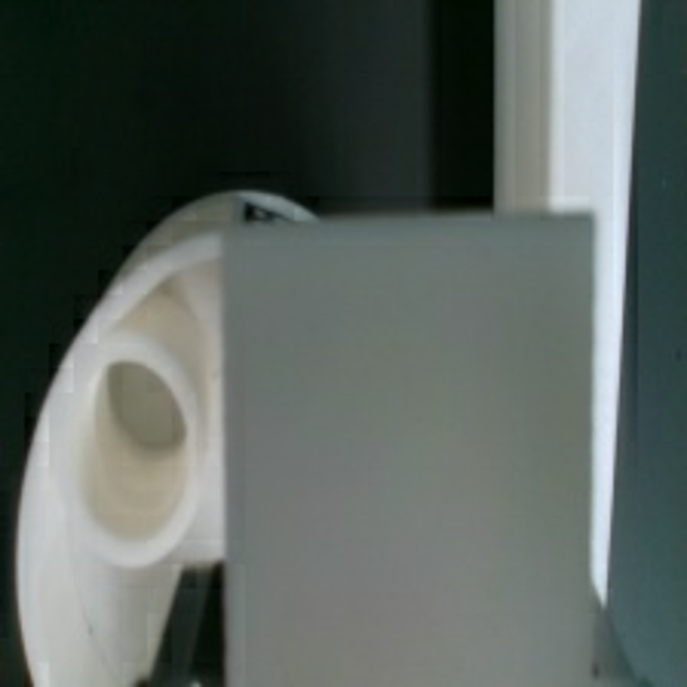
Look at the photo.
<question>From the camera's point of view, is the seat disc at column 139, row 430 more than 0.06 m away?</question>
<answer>yes</answer>
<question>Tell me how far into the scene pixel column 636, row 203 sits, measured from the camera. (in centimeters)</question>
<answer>roughly 14.8 cm</answer>
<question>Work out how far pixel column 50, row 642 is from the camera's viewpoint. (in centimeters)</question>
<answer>roughly 11.5 cm</answer>
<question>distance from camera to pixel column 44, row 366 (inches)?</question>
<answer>roughly 5.2 in</answer>
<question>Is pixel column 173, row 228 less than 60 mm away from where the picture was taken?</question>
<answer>no</answer>
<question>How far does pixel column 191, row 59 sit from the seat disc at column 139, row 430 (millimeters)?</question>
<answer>roughly 57 mm</answer>
